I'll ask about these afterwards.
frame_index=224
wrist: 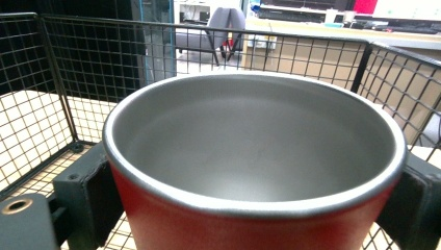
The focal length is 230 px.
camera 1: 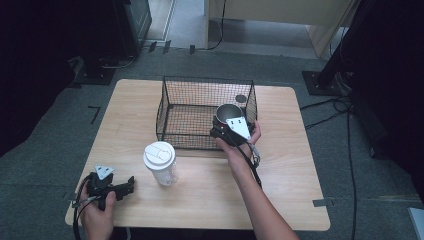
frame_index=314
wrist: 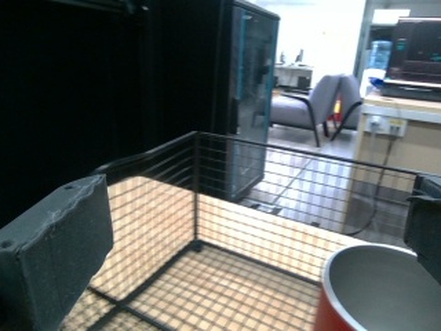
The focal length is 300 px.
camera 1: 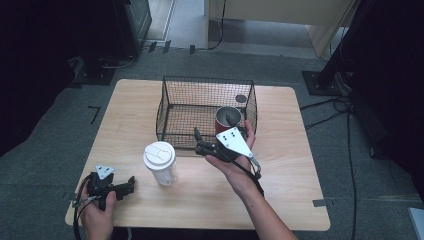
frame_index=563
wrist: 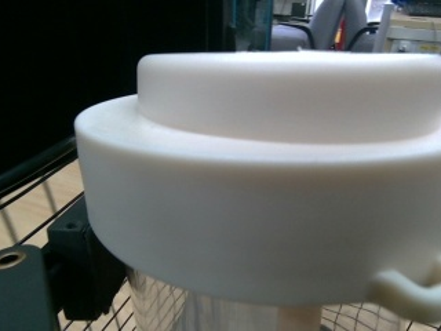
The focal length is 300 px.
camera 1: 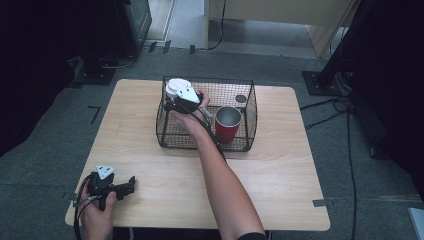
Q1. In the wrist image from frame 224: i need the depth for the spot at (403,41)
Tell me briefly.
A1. Estimated at 1.26 m.

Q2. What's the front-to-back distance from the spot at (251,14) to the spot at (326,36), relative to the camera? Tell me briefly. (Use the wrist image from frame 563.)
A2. 1.62 m farther.

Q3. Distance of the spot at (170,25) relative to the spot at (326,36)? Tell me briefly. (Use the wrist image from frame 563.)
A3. roughly 2.43 m

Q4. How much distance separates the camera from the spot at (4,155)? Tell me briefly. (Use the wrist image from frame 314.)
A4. I'd say 1.07 m.

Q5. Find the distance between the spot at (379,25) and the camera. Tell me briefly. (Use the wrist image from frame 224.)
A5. 1.44 m from the camera.

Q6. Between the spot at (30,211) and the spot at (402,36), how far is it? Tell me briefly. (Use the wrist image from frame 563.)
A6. ~1.31 m

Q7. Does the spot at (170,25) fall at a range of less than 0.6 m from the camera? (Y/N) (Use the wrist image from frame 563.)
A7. N

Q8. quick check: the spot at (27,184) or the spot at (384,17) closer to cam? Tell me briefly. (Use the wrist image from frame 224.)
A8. The spot at (27,184), I think.

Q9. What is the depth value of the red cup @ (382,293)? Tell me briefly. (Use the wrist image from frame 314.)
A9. Depth: 0.20 m.

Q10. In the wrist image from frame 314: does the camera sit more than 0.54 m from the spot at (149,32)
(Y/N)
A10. Y

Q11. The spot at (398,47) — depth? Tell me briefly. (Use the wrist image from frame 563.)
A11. I'd estimate 1.13 m.

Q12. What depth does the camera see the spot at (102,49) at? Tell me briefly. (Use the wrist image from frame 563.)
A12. It's roughly 1.20 m from the lens.

